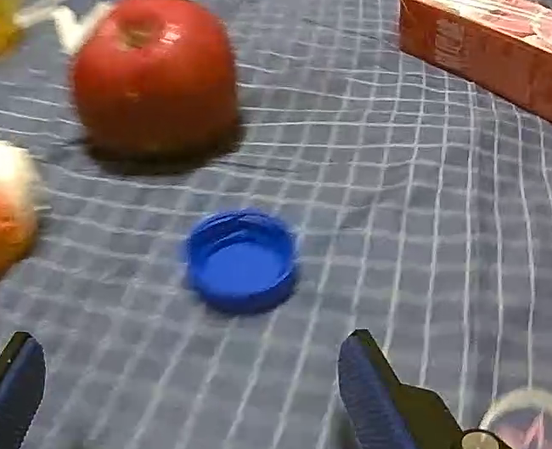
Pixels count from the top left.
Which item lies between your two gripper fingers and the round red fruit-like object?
The bottle cap

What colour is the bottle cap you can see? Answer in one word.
Blue

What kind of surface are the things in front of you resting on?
A grey checked cloth

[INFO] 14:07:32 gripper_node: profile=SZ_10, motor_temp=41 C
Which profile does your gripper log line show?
The log line shows profile SZ_10.

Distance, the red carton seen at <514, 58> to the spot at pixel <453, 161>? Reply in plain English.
A string stretched from the red carton seen at <514, 58> to the spot at pixel <453, 161> would measure 2.8 inches.

